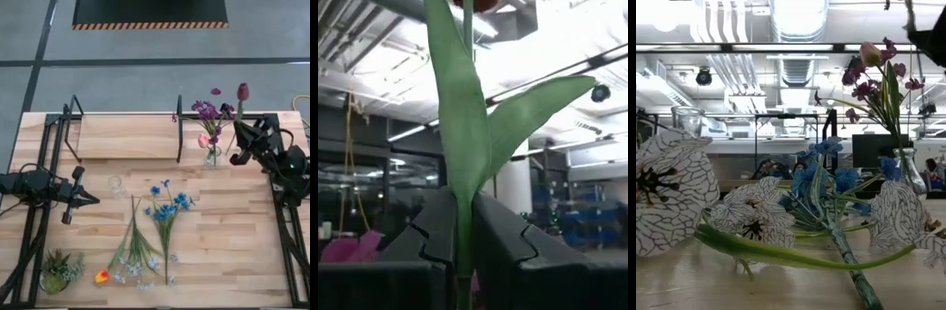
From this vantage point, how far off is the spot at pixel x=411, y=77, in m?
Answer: ~4.15 m.
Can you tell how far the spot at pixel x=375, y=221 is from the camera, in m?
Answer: ~4.84 m.
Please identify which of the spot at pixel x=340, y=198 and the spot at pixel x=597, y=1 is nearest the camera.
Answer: The spot at pixel x=597, y=1.
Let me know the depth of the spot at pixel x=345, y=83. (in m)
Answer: ~4.03 m.
